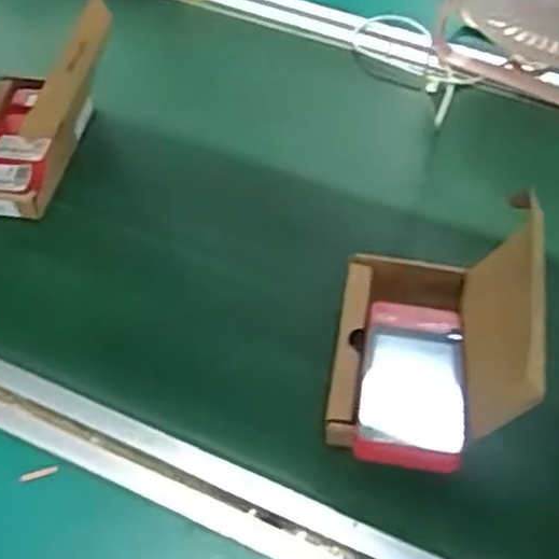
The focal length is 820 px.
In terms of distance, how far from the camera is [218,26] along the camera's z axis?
795 mm

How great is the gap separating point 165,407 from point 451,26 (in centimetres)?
46.9

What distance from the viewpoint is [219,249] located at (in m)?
0.639

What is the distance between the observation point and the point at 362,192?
66.2cm

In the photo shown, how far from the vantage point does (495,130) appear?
70.5cm

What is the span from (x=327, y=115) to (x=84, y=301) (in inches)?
10.15

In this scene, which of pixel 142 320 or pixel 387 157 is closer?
pixel 142 320

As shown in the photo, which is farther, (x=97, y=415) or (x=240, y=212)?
(x=240, y=212)

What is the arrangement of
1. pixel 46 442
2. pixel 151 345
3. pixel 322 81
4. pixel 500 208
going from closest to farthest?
pixel 46 442 → pixel 151 345 → pixel 500 208 → pixel 322 81

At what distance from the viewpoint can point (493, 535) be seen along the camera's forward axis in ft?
1.614

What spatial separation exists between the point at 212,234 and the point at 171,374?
125mm

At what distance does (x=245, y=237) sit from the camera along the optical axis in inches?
25.37

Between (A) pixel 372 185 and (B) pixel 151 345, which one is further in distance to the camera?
(A) pixel 372 185

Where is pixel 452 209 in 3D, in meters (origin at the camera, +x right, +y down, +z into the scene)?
(0.139, -0.056, 0.654)

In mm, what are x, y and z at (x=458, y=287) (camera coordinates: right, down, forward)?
(125, 5, 572)

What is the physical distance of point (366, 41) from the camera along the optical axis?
776mm

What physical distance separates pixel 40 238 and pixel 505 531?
1.299 ft

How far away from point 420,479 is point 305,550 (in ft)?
0.277

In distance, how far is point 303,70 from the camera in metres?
0.741

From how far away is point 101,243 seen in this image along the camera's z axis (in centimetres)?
64.3

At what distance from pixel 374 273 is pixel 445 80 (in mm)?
245

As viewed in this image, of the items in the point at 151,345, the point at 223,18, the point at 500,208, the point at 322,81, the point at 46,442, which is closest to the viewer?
the point at 46,442

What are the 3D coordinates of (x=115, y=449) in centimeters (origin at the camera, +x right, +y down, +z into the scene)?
(-10.2, 10.6, 53.1)
